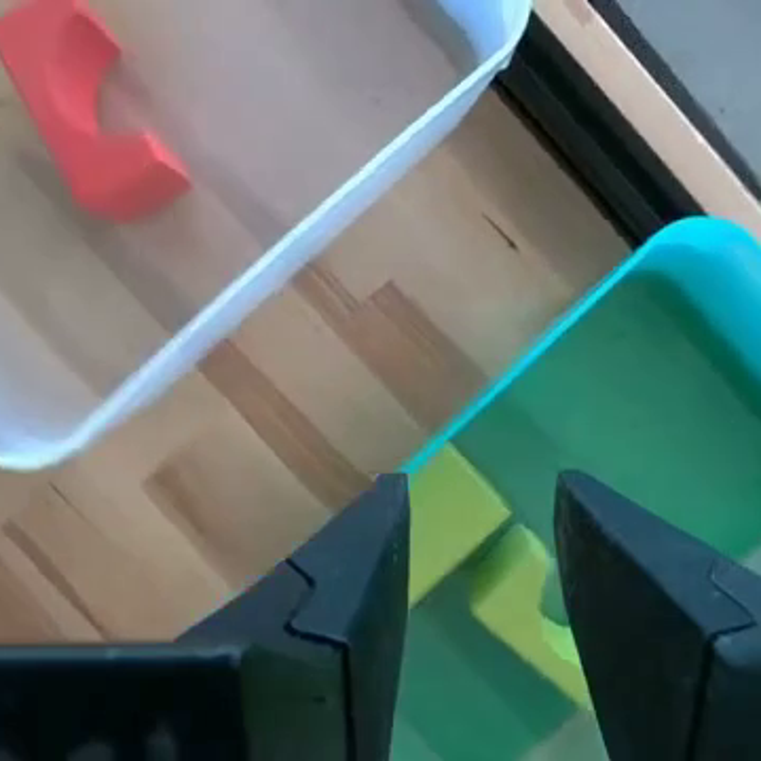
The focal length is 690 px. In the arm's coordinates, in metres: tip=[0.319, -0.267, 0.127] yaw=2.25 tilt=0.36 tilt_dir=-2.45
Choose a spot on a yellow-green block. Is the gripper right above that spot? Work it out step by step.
Yellow-green block: pixel (459, 510)
Going straight down, the gripper lands at: (456, 443)
Offset right in the picture ≈ 0.001 m
Offset up in the picture ≈ -0.021 m
Picture right, in the arm's axes = (cos(yaw), sin(yaw)) = (cos(2.25), sin(2.25)) = (-0.628, 0.778)
Picture up, in the arm's axes = (-sin(yaw), cos(yaw)) = (-0.778, -0.628)
Move = offset right * picture right + offset up * picture up = 0.001 * (-0.628, 0.778) + (-0.021) * (-0.778, -0.628) = (0.016, 0.014) m
New position = tip + move = (0.319, -0.267) + (0.016, 0.014) = (0.335, -0.253) m
Distance to move = sqrt(0.016^2 + 0.014^2) = 0.021 m
Lined up (within 0.02 m)? 0.021 >= 0.02, so no
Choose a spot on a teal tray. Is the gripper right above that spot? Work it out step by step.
Teal tray: pixel (690, 392)
Going straight down, the gripper lands at: (456, 443)
Offset right in the picture ≈ 0.084 m
Offset up in the picture ≈ 0.016 m
Picture right, in the arm's axes = (cos(yaw), sin(yaw)) = (cos(2.25), sin(2.25)) = (-0.628, 0.778)
Picture up, in the arm's axes = (-sin(yaw), cos(yaw)) = (-0.778, -0.628)
Move = offset right * picture right + offset up * picture up = 0.084 * (-0.628, 0.778) + 0.016 * (-0.778, -0.628) = (-0.065, 0.055) m
New position = tip + move = (0.319, -0.267) + (-0.065, 0.055) = (0.254, -0.212) m
Distance to move = sqrt((-0.065)^2 + 0.055^2) = 0.085 m
Lined up (within 0.02 m)? 0.085 >= 0.02, so no
